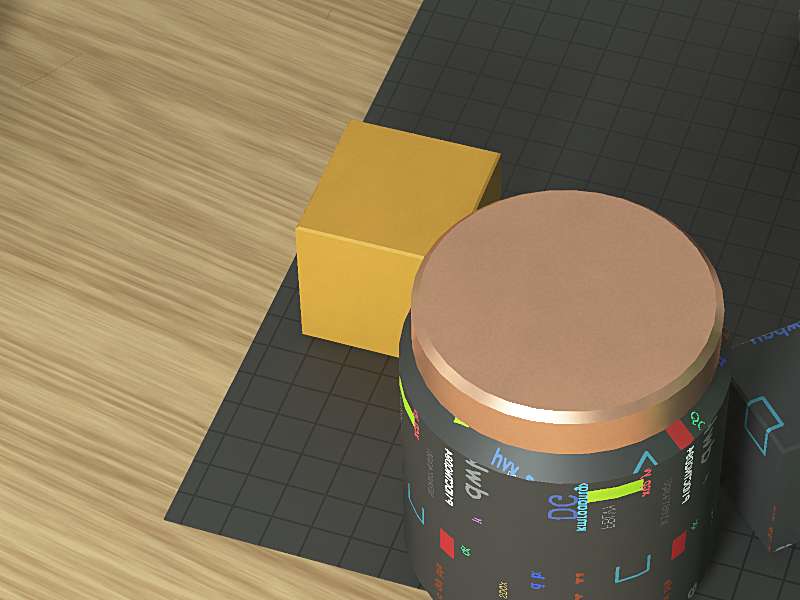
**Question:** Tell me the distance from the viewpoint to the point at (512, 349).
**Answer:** Roughly 64.8 cm.

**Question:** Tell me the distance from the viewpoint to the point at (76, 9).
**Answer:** Roughly 87.0 cm.

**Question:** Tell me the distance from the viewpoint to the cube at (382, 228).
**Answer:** Roughly 74.4 cm.

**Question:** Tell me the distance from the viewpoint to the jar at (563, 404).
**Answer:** Roughly 63.6 cm.

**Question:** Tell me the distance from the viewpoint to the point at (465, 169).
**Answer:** Roughly 75.8 cm.

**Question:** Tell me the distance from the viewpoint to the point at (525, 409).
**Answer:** Roughly 63.6 cm.

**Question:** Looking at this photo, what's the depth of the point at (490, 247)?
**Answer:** Roughly 66.9 cm.

